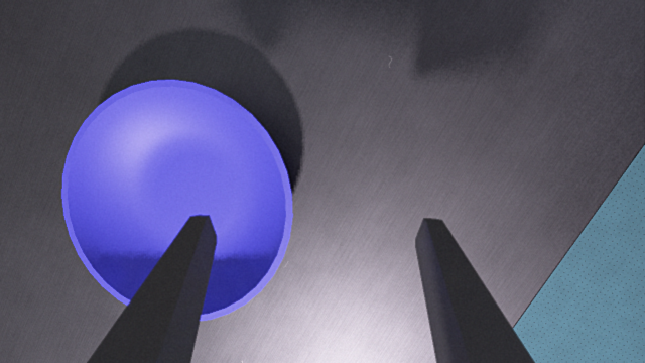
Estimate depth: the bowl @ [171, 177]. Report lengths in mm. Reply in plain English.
In camera coordinates, the bowl @ [171, 177] has a depth of 183 mm.
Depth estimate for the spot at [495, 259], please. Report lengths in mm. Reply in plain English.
Along the camera's viewing axis, the spot at [495, 259] is 170 mm out.
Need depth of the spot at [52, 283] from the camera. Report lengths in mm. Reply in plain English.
The z-distance from the camera to the spot at [52, 283] is 205 mm.
